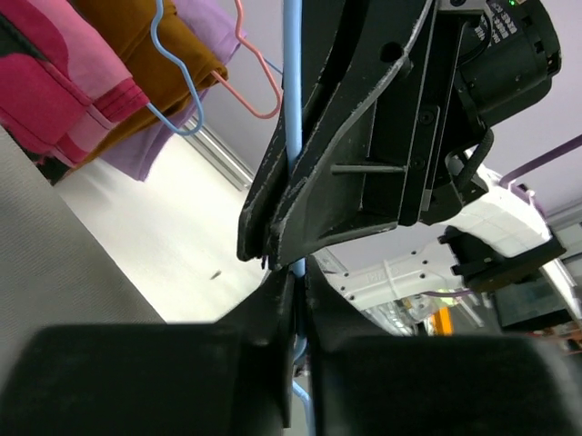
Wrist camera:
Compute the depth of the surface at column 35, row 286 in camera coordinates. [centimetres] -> 12.3 cm
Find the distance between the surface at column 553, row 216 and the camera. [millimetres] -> 698 mm
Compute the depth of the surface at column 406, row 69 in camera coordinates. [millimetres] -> 128 mm
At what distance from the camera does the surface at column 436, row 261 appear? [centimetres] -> 47.3 cm
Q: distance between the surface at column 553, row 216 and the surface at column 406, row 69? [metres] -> 0.741 m
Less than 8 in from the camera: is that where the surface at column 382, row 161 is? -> yes
